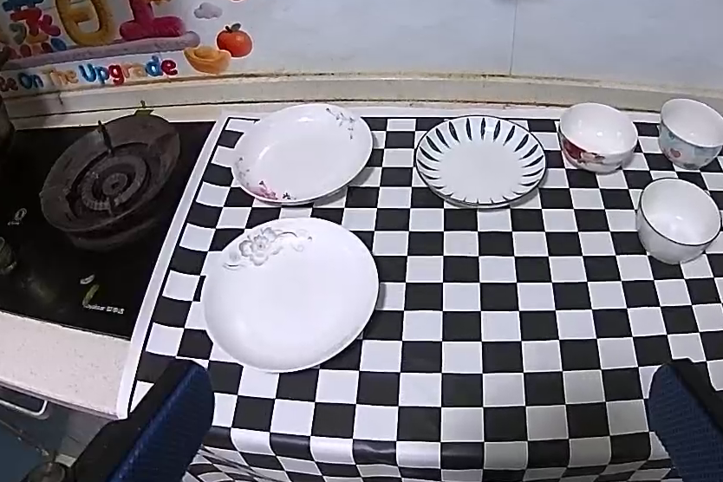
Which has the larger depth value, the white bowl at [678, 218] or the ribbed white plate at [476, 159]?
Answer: The ribbed white plate, by depth.
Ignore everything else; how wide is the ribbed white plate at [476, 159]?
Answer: Maybe 18.2 centimetres.
